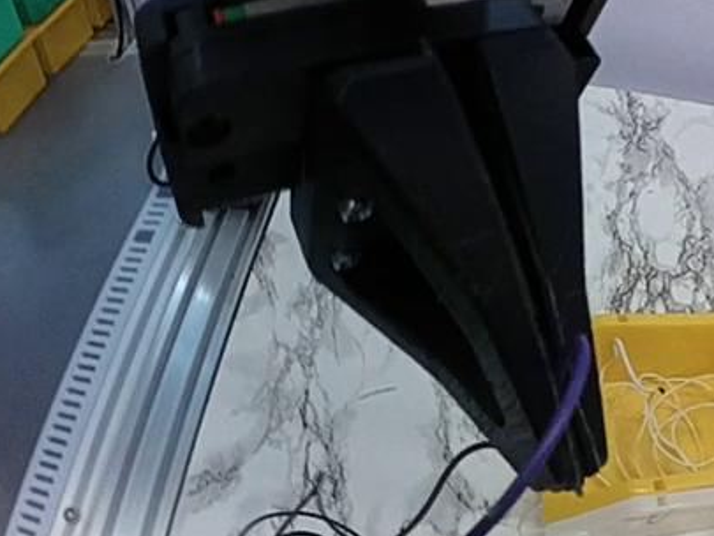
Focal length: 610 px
Q1. How far back from the lens is the surface at column 170, row 376?
(A) 0.448 meters
(B) 0.319 meters
A1. (A) 0.448 meters

Q2. Guess how far the surface at column 381, row 521 is from the lens.
(A) 0.265 meters
(B) 0.371 meters
A2. (B) 0.371 meters

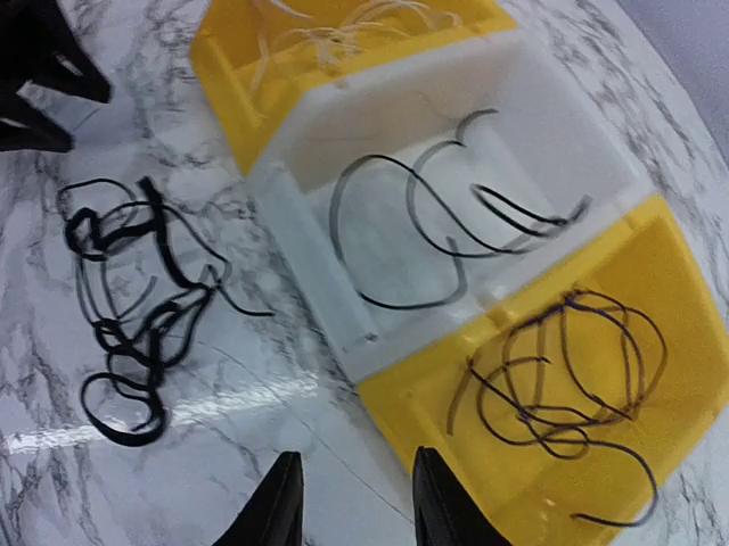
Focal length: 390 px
Q3. How far back from the lens is the surface at column 207, row 470?
(A) 0.187 meters
(B) 0.271 meters
A3. (A) 0.187 meters

Q4. Guess how far the surface at column 205, row 314 is from the lens.
(A) 0.317 meters
(B) 0.211 meters
(C) 0.476 meters
A4. (B) 0.211 meters

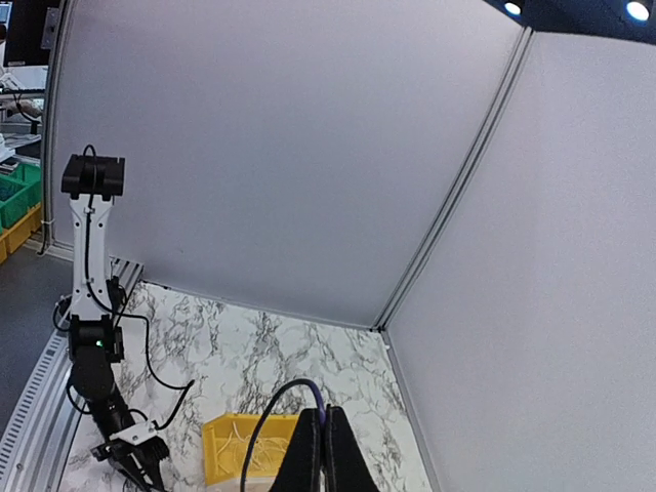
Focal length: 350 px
Q5. How far back from the lens is the surface at column 506, row 53?
(A) 0.709 meters
(B) 2.232 meters
(C) 1.523 meters
(D) 1.039 meters
A5. (A) 0.709 meters

Q6. Guess how far the surface at column 171, row 24 is from the lens.
(A) 0.410 meters
(B) 0.607 meters
A6. (B) 0.607 meters

